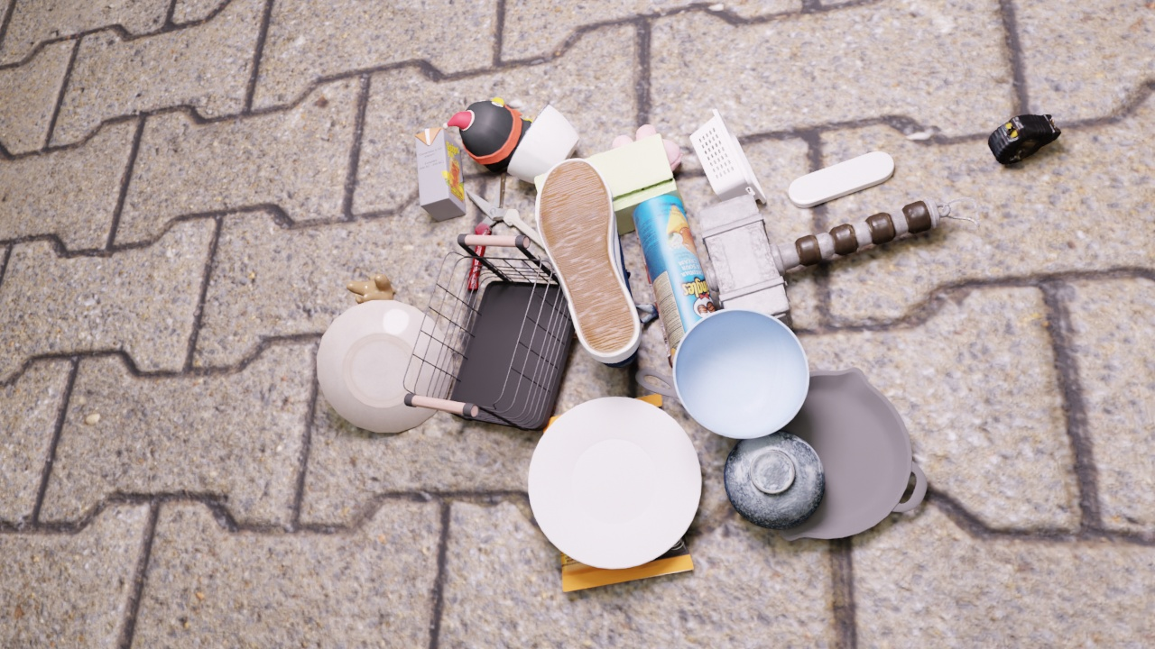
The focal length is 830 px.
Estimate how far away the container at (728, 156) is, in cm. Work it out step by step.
Edges: (715, 109), (762, 203)
Physical size across the line of sight ≈ 14.2 cm
Size in the image = sqrt((762 - 715)^2 + (203 - 109)^2) = 105 px
Depth = focal length * physical size / size in the image = 830 * 14.2 / 105 = 112.2 cm
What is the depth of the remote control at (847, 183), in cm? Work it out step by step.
Edges: (788, 197), (893, 162)
Physical size across the line of sight ≈ 14.5 cm
Size in the image = sqrt((893 - 788)^2 + (197 - 162)^2) = 111 px
Depth = focal length * physical size / size in the image = 830 * 14.5 / 111 = 108.4 cm
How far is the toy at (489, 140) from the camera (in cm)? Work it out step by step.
Edges: (449, 119), (510, 160)
Physical size across the line of sight ≈ 11.0 cm
Size in the image = sqrt((510 - 449)^2 + (160 - 119)^2) = 73 px
Depth = focal length * physical size / size in the image = 830 * 11.0 / 73 = 125.1 cm
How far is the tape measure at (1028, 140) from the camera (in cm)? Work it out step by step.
Edges: (993, 154), (1051, 117)
Physical size across the line of sight ≈ 8.4 cm
Size in the image = sqrt((1051 - 993)^2 + (154 - 117)^2) = 69 px
Depth = focal length * physical size / size in the image = 830 * 8.4 / 69 = 101.0 cm
